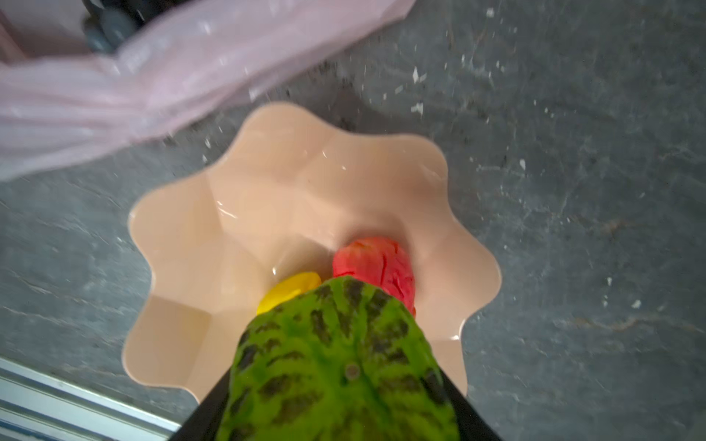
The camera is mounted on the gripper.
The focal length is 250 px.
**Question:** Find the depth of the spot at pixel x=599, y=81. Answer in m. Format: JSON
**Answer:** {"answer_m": 0.222}

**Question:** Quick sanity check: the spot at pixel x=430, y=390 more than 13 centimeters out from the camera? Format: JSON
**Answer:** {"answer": false}

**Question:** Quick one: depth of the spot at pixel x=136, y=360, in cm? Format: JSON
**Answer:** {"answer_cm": 16.3}

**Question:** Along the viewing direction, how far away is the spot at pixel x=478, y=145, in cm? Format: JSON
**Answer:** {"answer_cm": 22.4}

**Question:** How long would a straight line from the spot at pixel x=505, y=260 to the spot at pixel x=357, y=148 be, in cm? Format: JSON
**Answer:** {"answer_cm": 19.2}

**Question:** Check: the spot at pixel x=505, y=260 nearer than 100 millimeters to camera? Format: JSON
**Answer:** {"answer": false}

